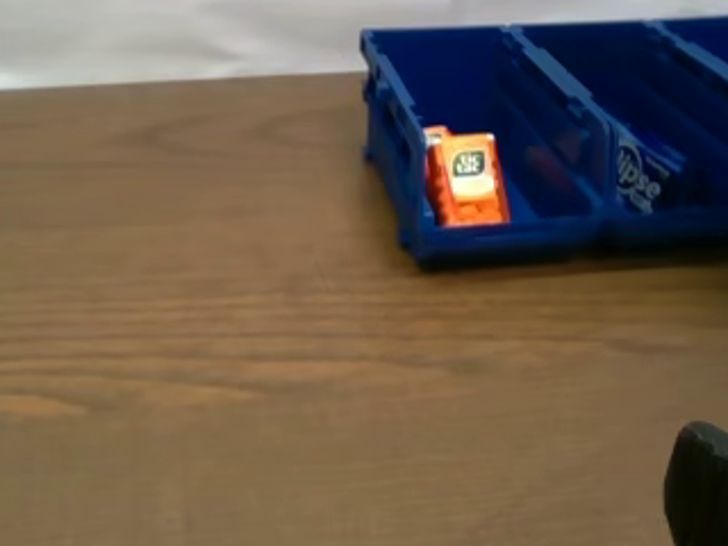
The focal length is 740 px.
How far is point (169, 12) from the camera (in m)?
0.581
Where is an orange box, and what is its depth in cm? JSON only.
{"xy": [465, 171], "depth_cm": 40.0}
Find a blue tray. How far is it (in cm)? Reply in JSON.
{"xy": [704, 126], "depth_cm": 43.6}
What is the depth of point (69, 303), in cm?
37.6
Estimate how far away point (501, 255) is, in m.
0.396
